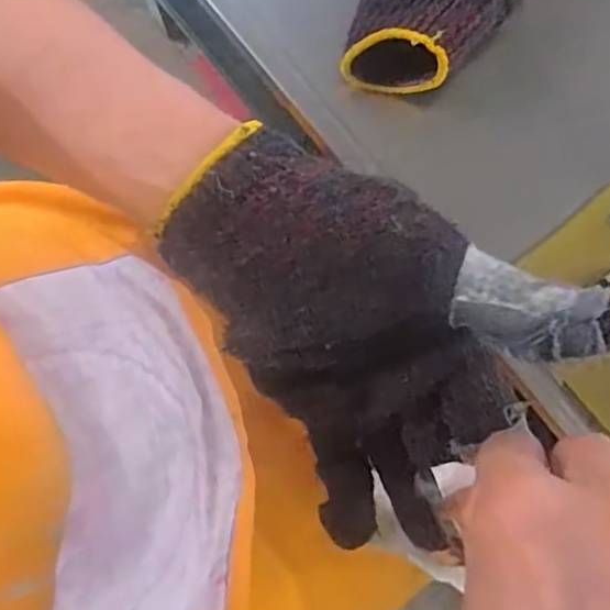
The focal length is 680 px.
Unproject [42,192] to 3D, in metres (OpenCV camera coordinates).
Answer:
(-0.168, -0.072, 0.428)

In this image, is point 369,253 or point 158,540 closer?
point 369,253

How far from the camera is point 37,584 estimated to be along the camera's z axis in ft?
0.765

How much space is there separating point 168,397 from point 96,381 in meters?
0.048

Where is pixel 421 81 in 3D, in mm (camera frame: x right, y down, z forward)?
(64, -122, 361)

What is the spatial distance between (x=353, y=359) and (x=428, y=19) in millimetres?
198

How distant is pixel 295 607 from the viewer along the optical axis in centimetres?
45.3

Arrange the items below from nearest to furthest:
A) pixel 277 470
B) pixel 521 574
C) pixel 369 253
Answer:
pixel 521 574, pixel 369 253, pixel 277 470

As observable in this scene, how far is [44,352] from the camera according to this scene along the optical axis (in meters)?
0.323

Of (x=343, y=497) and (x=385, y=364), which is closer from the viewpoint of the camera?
(x=385, y=364)

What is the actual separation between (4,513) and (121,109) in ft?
0.448

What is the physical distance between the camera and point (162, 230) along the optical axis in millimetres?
232

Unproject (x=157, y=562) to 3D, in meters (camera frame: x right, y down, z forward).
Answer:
(-0.071, 0.122, 0.346)

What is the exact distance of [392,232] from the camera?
193 mm

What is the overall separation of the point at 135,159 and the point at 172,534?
204mm

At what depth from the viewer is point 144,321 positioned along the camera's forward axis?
382 millimetres

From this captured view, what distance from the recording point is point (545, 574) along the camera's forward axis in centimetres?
15.8

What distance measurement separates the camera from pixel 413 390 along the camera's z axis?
232mm

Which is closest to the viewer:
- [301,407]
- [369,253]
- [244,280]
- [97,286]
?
[369,253]

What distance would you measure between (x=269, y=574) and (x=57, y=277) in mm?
225

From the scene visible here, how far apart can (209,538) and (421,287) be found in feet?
0.825

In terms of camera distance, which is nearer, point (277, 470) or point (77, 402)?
point (77, 402)

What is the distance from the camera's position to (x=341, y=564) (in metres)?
0.467
